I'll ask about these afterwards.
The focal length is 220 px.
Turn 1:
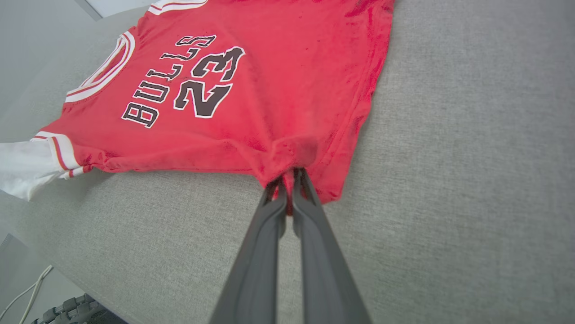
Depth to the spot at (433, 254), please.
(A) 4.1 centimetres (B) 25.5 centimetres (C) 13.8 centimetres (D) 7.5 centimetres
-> C
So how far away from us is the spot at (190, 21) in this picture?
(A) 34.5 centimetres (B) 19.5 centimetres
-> A
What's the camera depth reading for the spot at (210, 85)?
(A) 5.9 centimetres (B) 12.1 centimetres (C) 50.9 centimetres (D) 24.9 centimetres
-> D
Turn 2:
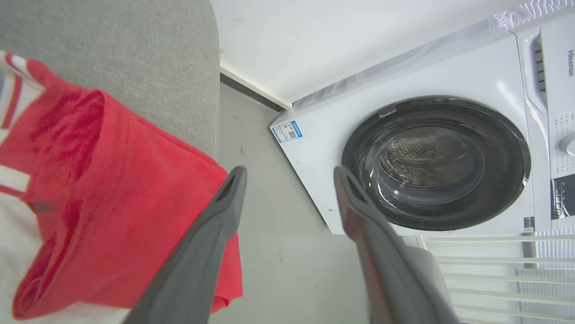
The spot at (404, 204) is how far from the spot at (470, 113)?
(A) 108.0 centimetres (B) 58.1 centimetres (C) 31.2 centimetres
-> C
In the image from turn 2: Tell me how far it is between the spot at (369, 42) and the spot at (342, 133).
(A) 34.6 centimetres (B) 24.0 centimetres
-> B
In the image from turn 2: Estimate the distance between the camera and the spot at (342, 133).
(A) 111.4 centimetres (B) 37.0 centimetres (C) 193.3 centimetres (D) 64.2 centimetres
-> D
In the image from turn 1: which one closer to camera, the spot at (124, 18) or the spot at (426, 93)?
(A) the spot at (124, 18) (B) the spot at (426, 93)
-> B
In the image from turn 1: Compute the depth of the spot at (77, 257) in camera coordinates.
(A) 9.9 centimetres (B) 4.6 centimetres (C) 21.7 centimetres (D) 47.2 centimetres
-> C
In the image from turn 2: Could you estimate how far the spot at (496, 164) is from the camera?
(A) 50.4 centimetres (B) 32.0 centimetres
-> A
